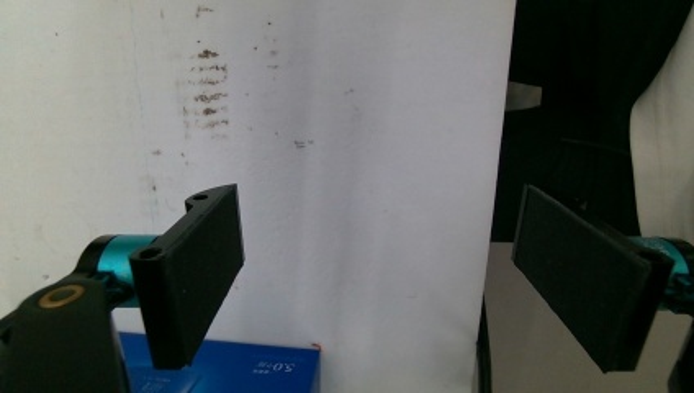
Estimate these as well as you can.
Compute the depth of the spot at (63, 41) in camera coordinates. Estimated at 29.4 cm.
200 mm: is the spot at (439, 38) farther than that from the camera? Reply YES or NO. YES
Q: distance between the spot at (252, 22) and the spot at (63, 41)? About 16.4 cm.
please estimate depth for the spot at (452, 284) Around 31.1 cm.
